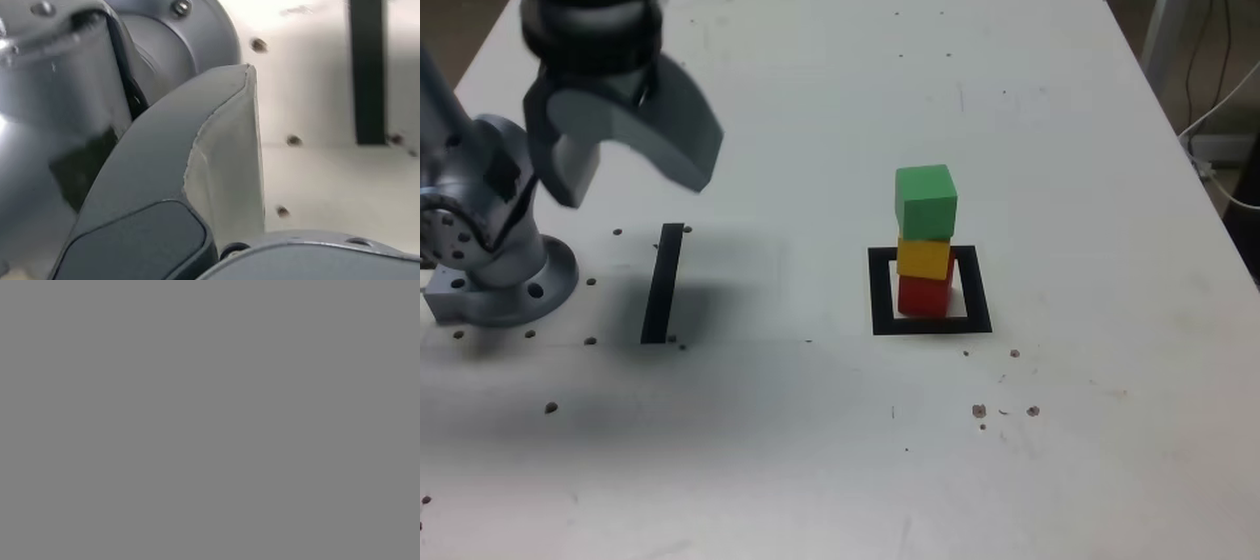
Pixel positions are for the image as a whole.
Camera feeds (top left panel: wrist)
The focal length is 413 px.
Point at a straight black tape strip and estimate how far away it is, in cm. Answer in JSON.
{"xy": [366, 16], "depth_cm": 22.0}
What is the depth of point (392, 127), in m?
0.252
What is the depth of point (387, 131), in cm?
25.4
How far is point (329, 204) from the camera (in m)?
0.297
